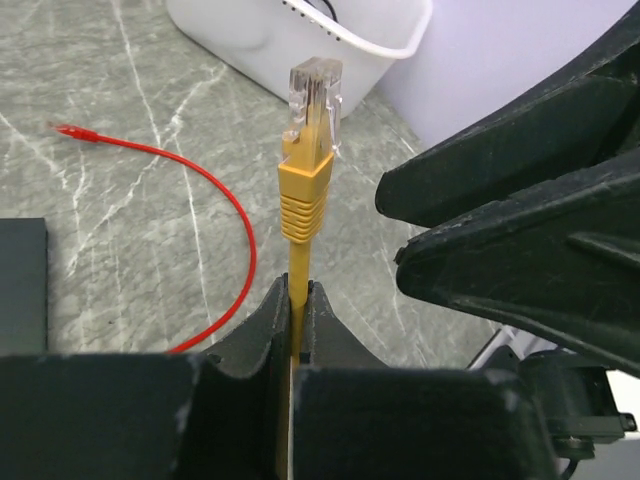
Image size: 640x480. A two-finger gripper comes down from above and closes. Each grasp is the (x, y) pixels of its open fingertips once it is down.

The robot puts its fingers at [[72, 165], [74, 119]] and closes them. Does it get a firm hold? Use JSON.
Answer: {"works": true}

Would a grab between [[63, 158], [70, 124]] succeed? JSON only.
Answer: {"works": true}

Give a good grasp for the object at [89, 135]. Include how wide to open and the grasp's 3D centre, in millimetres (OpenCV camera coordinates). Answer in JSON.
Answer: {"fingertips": [[88, 123], [91, 163]], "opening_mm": 50, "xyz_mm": [-230, -100, 390]}

